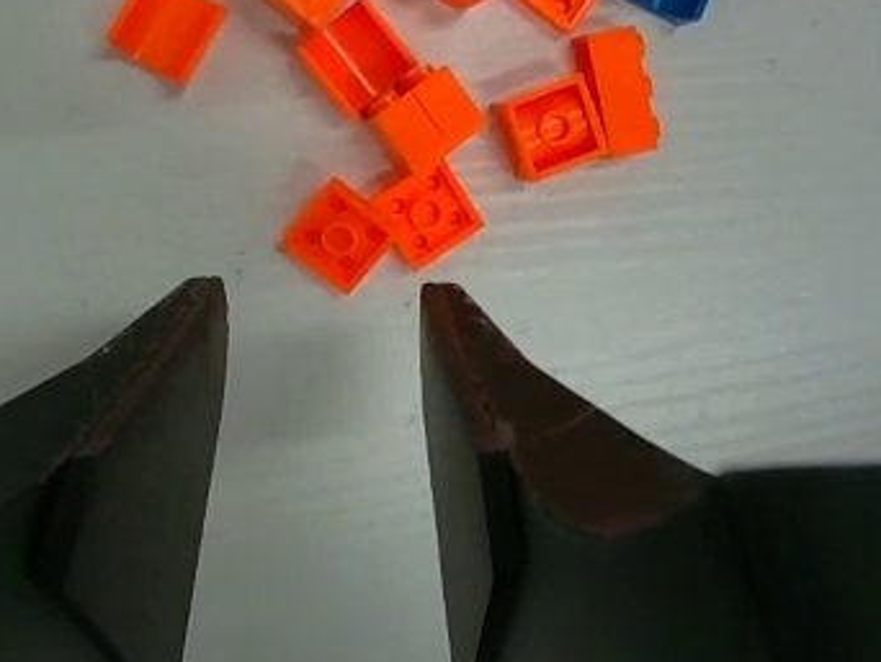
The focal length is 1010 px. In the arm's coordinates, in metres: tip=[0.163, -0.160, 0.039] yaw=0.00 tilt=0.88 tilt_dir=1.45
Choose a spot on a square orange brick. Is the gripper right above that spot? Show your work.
Square orange brick: pixel (549, 122)
Spot straight below the gripper: (315, 274)
Offset right in the picture ≈ 0.044 m
Offset up in the picture ≈ 0.027 m
Picture right, in the arm's axes = (cos(yaw), sin(yaw)) = (cos(0.00), sin(0.00)) = (1.000, 0.000)
Picture up, in the arm's axes = (-sin(yaw), cos(yaw)) = (0.000, 1.000)
Move = offset right · picture right + offset up · picture up = 0.044 · (1.000, 0.000) + 0.027 · (0.000, 1.000) = (0.044, 0.027) m
Goal = tip + move = (0.163, -0.160) + (0.044, 0.027) = (0.207, -0.133) m
Length of the move = √(0.044² + 0.027²) = 0.052 m
Lined up (within 0.02 m)? 0.052 ≥ 0.02, so no
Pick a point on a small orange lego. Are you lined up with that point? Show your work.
Small orange lego: pixel (166, 29)
Spot straight below the gripper: (315, 274)
Offset right in the picture ≈ -0.026 m
Offset up in the picture ≈ 0.044 m
Picture right, in the arm's axes = (cos(yaw), sin(yaw)) = (cos(0.00), sin(0.00)) = (1.000, 0.000)
Picture up, in the arm's axes = (-sin(yaw), cos(yaw)) = (0.000, 1.000)
Move = offset right · picture right + offset up · picture up = -0.026 · (1.000, 0.000) + 0.044 · (0.000, 1.000) = (-0.026, 0.044) m
Goal = tip + move = (0.163, -0.160) + (-0.026, 0.044) = (0.137, -0.116) m
Length of the move = √((-0.026)² + 0.044²) = 0.051 m
Lined up (within 0.02 m)? 0.051 ≥ 0.02, so no
